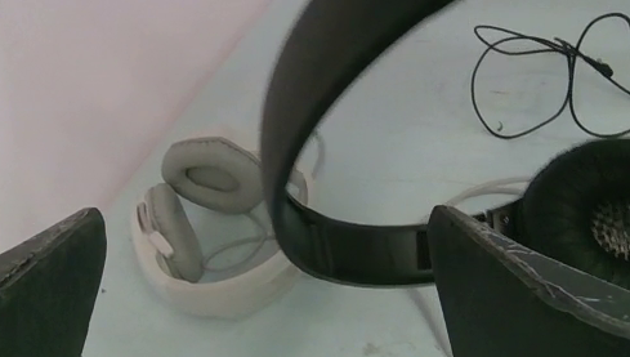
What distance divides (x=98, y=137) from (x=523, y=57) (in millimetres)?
516

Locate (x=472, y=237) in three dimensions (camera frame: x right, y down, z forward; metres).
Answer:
(0.034, 0.013, 0.122)

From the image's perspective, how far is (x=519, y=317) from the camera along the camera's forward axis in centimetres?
9.9

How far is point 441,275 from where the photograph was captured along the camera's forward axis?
14.2 cm

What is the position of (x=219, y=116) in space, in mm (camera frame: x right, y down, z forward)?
(-131, -85, 745)

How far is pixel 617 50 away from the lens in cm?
52.8

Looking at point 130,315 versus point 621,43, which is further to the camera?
point 130,315

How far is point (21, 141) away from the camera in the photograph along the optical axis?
62.6 cm

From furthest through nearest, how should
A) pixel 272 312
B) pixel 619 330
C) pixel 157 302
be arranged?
pixel 157 302 → pixel 272 312 → pixel 619 330

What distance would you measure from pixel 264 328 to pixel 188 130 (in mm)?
353

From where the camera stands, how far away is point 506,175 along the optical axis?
493 mm

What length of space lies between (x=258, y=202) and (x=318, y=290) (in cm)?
13.0

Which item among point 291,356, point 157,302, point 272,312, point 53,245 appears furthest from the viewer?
point 157,302

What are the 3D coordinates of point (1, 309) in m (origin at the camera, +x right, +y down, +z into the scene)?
(-0.052, 0.022, 0.088)

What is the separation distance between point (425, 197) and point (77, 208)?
0.45 m

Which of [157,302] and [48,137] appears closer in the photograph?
[157,302]

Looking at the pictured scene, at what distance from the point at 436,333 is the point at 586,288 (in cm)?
35.1

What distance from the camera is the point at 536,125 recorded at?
514 millimetres

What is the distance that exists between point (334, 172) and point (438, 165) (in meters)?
0.11

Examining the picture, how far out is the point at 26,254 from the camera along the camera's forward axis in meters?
0.10

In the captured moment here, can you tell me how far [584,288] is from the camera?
0.10 meters

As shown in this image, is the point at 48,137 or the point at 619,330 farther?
the point at 48,137

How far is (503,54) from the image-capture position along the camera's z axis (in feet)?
1.93
